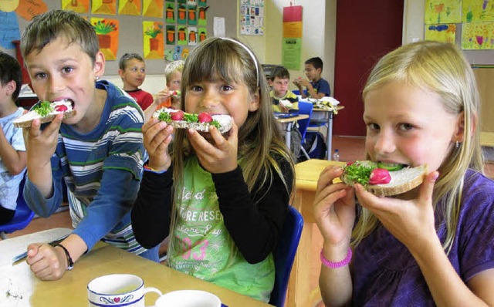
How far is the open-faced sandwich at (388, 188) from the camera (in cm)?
99.0
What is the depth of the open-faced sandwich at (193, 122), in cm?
133.8
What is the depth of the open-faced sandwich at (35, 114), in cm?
140.2
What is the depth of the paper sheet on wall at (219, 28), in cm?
743.6
